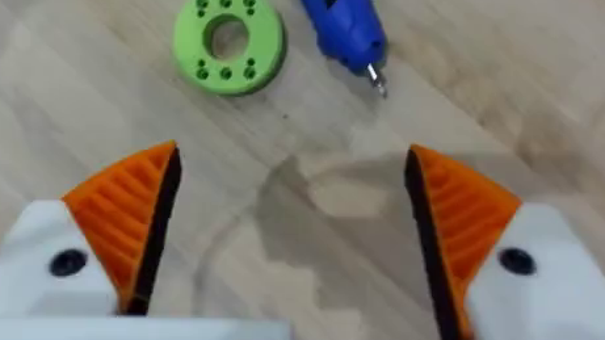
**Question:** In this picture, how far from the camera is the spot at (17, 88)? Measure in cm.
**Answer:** approximately 40.6 cm

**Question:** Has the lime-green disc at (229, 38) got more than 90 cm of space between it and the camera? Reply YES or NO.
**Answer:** NO

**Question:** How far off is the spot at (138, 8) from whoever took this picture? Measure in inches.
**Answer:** approximately 15.5 in

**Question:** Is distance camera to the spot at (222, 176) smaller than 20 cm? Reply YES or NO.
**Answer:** NO

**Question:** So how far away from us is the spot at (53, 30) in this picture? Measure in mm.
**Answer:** approximately 400 mm

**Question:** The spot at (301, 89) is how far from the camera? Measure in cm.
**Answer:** approximately 38.5 cm

